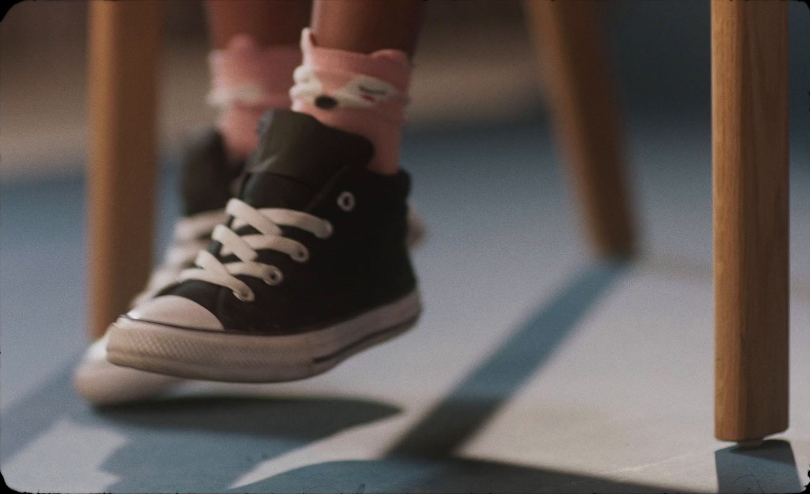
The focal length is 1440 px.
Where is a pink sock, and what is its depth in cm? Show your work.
Position in the image: (356, 94)
Edge pixels: (301, 48), (400, 133)
Apparent span = √((400 − 301)² + (133 − 48)²) = 130 px
True span ≈ 7.3 cm
Distance = focal length × true span ÷ apparent span = 1440 × 7.3 ÷ 130 = 80.9 cm
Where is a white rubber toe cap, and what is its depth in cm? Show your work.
Position in the image: (116, 380)
Edge pixels: (74, 371), (181, 382)
Apparent span = √((181 − 74)² + (382 − 371)²) = 108 px
True span ≈ 6.9 cm
Distance = focal length × true span ÷ apparent span = 1440 × 6.9 ÷ 108 = 92.0 cm
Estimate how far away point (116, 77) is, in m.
1.014
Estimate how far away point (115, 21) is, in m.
0.999
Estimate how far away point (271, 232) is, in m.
0.797
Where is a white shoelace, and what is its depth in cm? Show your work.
Position in the image: (252, 244)
Edge pixels: (176, 280), (317, 217)
Apparent span = √((317 − 176)² + (280 − 217)²) = 154 px
True span ≈ 8.5 cm
Distance = focal length × true span ÷ apparent span = 1440 × 8.5 ÷ 154 = 79.5 cm
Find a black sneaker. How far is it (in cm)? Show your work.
Position in the image: (287, 268)
Edge pixels: (165, 373), (401, 171)
Apparent span = √((401 − 165)² + (373 − 171)²) = 311 px
True span ≈ 17.2 cm
Distance = focal length × true span ÷ apparent span = 1440 × 17.2 ÷ 311 = 79.6 cm
